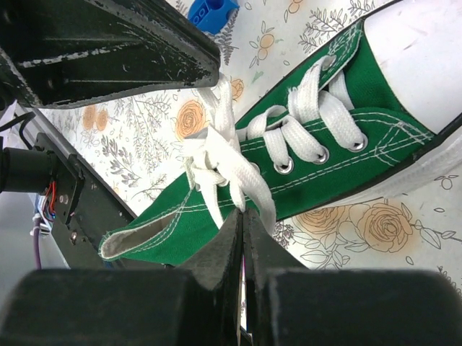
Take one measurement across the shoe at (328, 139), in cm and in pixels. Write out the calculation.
Physical size ~ 8.3 cm
Endpoints: (297, 67), (356, 201)
Size in pixels = sqrt((356 - 297)**2 + (201 - 67)**2) = 146 px
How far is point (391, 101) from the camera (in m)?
0.13
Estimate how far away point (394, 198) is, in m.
0.17
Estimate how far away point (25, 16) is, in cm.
11.8
